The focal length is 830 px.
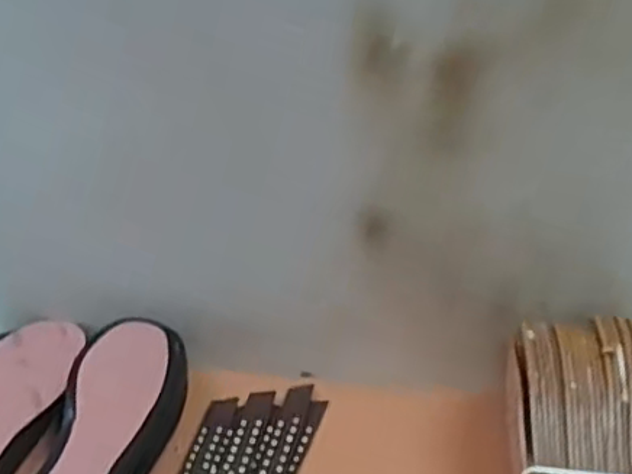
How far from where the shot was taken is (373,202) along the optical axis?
22.37 inches

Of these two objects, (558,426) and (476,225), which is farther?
(476,225)

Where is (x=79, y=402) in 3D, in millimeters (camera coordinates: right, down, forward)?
(-157, 110, 526)

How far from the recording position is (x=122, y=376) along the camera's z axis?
55.2 centimetres

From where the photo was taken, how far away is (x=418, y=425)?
0.583 metres

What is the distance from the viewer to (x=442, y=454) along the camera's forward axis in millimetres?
560

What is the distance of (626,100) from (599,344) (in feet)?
0.483

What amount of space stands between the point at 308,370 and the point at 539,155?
0.237 meters

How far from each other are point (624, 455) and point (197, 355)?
328 mm

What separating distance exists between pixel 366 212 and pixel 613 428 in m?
0.204

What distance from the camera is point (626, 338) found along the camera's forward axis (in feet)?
1.742

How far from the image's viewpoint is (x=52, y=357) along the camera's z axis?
1.998 ft

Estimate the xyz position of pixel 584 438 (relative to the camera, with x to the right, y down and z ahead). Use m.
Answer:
(0.152, 0.117, 0.483)

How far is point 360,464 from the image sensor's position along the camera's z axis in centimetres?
54.9

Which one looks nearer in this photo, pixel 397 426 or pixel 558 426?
pixel 558 426

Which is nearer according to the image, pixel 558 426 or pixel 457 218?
pixel 558 426

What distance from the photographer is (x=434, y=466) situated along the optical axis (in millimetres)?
551

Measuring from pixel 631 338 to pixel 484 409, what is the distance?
114mm

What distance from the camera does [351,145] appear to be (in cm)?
54.9

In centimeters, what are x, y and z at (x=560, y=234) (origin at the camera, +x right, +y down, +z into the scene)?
(15.9, 0.1, 57.3)
